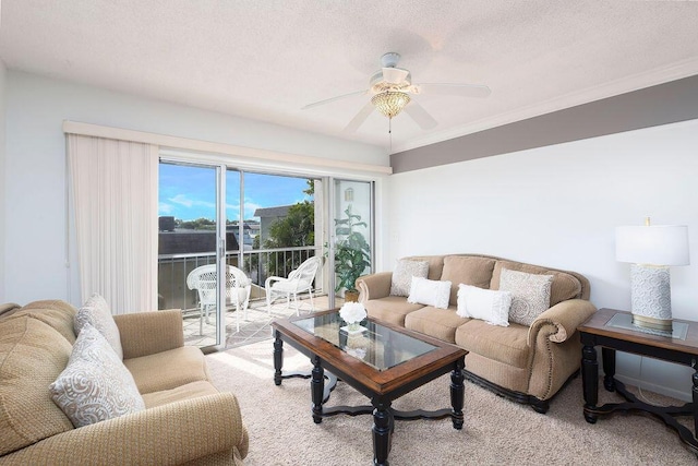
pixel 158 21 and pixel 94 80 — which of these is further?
pixel 94 80

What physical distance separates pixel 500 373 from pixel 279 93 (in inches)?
114

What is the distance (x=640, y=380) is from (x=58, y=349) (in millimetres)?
3854

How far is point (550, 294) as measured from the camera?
2668 millimetres

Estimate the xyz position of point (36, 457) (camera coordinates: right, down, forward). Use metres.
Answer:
(-0.88, 0.63, 0.88)

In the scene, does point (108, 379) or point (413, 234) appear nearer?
point (108, 379)

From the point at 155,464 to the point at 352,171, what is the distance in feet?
12.3

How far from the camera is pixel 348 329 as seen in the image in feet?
7.75

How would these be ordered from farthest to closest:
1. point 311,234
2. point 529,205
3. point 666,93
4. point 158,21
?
1. point 311,234
2. point 529,205
3. point 666,93
4. point 158,21

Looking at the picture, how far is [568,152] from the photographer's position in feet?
9.57

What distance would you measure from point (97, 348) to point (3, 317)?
0.74 meters

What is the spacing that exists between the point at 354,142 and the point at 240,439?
3.82m

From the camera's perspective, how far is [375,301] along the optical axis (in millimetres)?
3459

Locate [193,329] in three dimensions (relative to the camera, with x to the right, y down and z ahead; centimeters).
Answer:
(-170, 105, 342)

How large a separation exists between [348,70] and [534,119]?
6.68 ft

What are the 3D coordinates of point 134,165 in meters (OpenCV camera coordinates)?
(-1.90, -0.60, 2.76)

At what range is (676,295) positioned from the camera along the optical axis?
7.82ft

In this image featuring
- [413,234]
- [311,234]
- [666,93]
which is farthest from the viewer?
[311,234]

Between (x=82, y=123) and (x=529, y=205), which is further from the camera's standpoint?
(x=529, y=205)

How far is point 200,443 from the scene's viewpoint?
109cm

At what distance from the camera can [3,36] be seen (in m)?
1.94

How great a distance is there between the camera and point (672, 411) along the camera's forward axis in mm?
2016

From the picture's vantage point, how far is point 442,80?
2.53 meters
